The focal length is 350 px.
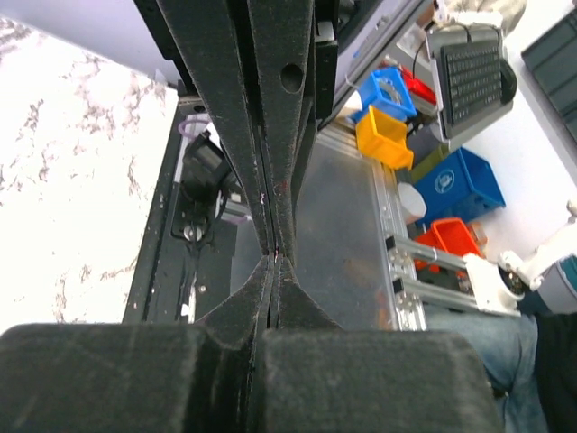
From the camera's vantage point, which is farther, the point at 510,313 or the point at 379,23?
the point at 510,313

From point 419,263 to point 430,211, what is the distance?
1.531 m

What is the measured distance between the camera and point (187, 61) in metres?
0.117

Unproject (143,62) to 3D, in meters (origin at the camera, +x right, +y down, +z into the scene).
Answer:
(-0.307, -0.330, 0.731)

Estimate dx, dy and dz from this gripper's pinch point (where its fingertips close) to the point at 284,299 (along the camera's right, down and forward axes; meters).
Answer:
(0.005, 0.003, -0.053)

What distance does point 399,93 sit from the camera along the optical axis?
1.085 m

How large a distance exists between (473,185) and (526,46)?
1.012 m

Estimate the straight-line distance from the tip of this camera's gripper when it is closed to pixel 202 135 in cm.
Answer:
41.5

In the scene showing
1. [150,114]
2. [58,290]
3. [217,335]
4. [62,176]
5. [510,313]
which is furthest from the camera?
[510,313]

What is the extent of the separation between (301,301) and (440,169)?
2.501 metres

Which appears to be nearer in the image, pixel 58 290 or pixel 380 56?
pixel 58 290

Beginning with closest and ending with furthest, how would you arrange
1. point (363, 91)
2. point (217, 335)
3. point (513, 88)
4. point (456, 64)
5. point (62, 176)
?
point (217, 335)
point (62, 176)
point (456, 64)
point (513, 88)
point (363, 91)

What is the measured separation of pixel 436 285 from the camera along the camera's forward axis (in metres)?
0.879

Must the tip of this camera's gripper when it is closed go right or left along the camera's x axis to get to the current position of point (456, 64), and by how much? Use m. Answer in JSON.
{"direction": "right", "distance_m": 0.280}

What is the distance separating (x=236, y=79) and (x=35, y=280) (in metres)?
0.472

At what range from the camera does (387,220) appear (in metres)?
0.898

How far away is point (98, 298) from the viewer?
0.480m

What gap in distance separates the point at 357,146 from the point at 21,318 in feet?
2.752

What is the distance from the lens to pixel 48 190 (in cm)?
51.3

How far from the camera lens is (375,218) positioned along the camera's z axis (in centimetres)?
88.1

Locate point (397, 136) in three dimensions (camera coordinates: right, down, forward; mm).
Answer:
(316, -250, 1049)

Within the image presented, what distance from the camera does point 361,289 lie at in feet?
2.436

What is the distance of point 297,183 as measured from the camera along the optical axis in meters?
0.171

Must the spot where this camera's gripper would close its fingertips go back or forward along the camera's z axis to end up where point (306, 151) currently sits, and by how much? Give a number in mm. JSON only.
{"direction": "forward", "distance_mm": 28}

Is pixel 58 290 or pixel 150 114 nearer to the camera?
pixel 58 290

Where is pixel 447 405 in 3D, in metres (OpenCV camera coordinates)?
(0.013, 0.016, 0.030)
